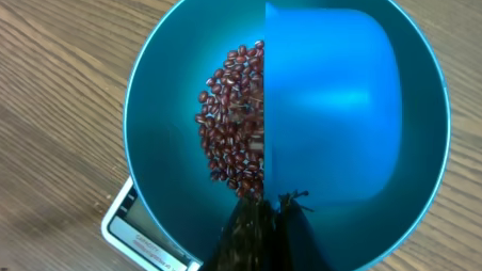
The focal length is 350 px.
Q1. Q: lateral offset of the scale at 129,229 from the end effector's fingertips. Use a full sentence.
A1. The left/right displacement of the scale at 129,229 relative to the tool tip is 0.109 metres left.

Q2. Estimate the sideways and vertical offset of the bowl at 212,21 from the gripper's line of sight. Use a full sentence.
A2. To line the gripper up with the bowl at 212,21, it should move 0.040 metres left and 0.021 metres up.

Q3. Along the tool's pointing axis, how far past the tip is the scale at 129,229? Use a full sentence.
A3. Depth-wise, along the approach, the scale at 129,229 lies in front of the fingers by 0.113 metres.

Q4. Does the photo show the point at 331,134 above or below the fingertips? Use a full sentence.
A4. In the photo, the point at 331,134 is above the fingertips.

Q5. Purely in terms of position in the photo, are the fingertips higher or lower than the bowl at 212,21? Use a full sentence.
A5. The fingertips are lower in the photo.

